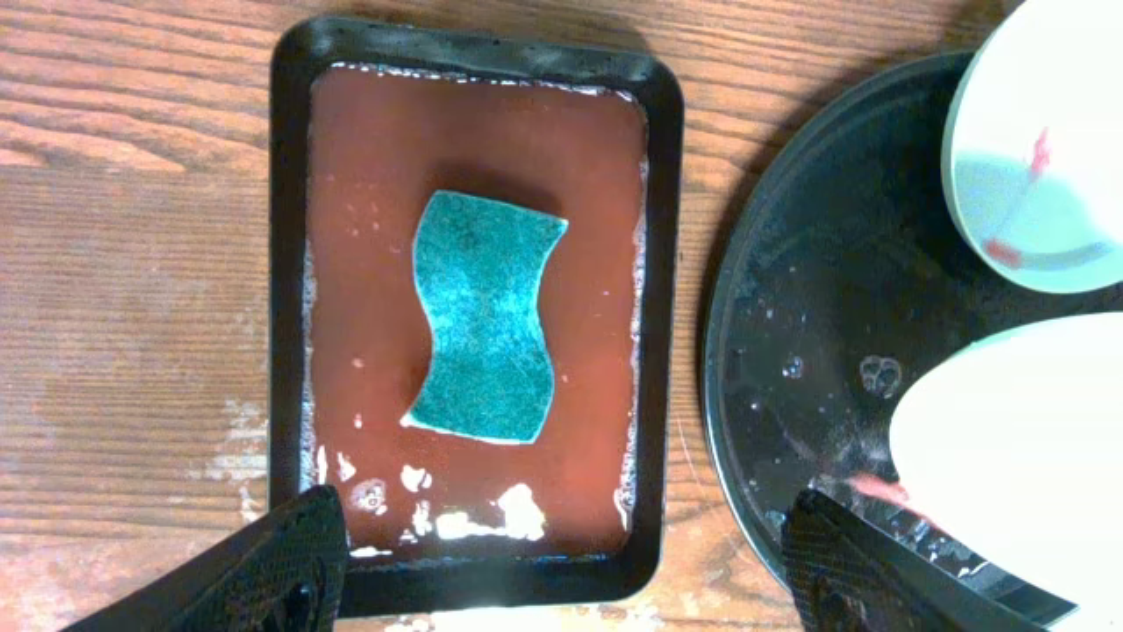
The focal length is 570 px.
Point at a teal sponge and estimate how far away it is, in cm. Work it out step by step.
Position in the image: (486, 316)
Edge pixels: (473, 437), (493, 201)
Size in pixels = sqrt((493 - 473)^2 + (437 - 201)^2) = 237 px
Actual size ≈ 12.3 cm
Depth = focal length * actual size / size in pixels = 570 * 12.3 / 237 = 29.6 cm
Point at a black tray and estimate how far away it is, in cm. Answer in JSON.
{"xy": [825, 316], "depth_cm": 33.2}
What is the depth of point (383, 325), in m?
0.29
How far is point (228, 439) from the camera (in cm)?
28.3
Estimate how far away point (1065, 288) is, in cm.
34.7
